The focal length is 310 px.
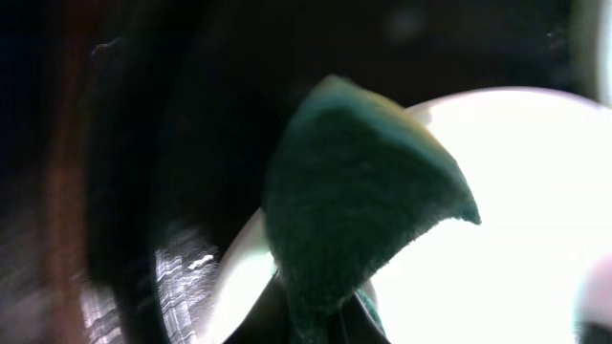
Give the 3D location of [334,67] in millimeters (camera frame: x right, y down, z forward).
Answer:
(8, -32, 94)

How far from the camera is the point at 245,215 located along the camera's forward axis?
10.1 cm

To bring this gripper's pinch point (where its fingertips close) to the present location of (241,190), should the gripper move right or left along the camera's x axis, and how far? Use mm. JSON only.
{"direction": "left", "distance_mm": 20}

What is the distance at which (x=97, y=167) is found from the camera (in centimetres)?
8.8

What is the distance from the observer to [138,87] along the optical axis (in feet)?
0.279

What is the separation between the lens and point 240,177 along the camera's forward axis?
9.8 cm

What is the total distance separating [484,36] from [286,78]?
0.068m

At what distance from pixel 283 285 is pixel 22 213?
0.078 metres

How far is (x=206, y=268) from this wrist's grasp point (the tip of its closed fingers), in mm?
34

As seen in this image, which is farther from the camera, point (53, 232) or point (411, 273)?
point (411, 273)

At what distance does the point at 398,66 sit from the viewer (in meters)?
0.098

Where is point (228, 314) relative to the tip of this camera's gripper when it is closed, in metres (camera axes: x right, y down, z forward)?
(-0.028, 0.017, 0.015)

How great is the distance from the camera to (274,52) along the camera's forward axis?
0.090 meters

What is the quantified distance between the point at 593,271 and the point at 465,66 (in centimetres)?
12.0

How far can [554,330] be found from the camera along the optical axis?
0.488 ft

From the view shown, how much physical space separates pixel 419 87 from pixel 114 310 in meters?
0.124

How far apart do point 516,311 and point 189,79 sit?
16.9 centimetres

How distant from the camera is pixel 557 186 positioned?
0.121m

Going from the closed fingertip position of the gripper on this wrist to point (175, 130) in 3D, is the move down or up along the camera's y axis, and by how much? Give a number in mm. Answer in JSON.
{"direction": "up", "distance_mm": 46}

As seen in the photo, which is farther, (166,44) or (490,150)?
(490,150)

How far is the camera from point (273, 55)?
90 mm

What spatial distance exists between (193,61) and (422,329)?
0.454 feet

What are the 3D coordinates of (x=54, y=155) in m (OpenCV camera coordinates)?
(-0.071, -0.005, 0.085)

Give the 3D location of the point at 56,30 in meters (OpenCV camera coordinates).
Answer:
(-0.064, -0.036, 0.078)
